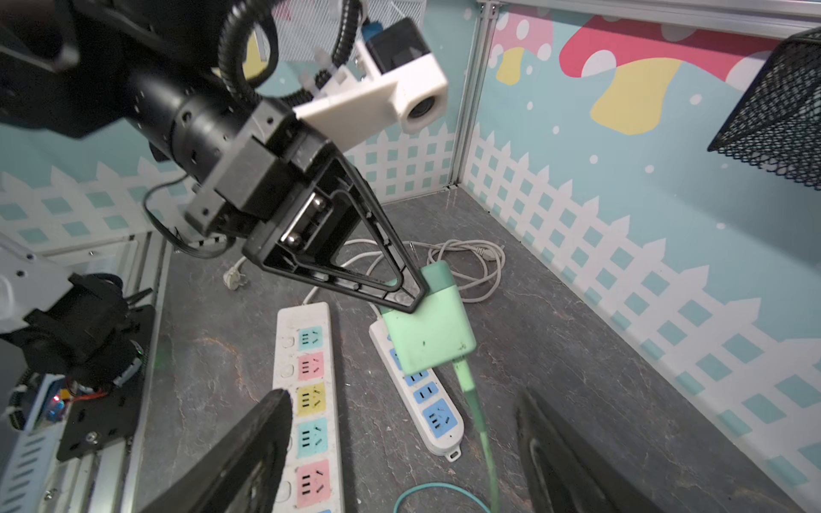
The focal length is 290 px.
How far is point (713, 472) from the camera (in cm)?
36.7
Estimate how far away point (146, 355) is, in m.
0.419
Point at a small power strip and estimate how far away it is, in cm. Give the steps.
Location: (434, 414)
Edge pixels: (401, 397), (438, 379)
Span in the image = √((438 - 401)² + (397 - 379)²) = 41 px
Real span ≈ 5.4 cm
Distance = focal length × real span / span in the image = 290 × 5.4 / 41 = 38.2 cm
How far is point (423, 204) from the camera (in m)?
0.753
